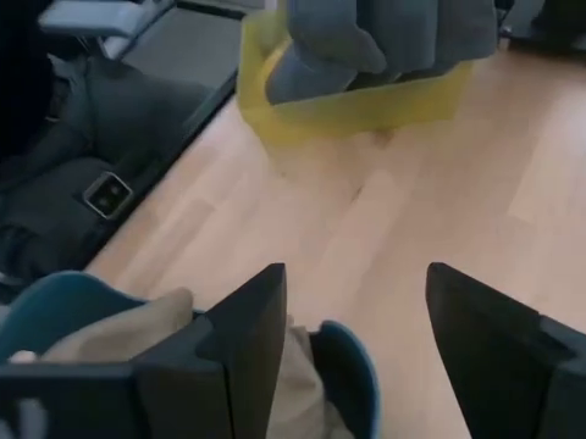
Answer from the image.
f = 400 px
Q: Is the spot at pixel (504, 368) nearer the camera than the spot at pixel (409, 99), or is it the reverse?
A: The spot at pixel (504, 368)
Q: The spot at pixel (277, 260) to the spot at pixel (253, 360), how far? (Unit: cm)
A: 32.9 cm
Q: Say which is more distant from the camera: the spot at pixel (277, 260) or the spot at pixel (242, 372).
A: The spot at pixel (277, 260)
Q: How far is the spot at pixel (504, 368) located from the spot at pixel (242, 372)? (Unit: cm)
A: 4.6 cm
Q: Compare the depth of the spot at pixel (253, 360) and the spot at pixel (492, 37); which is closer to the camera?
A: The spot at pixel (253, 360)
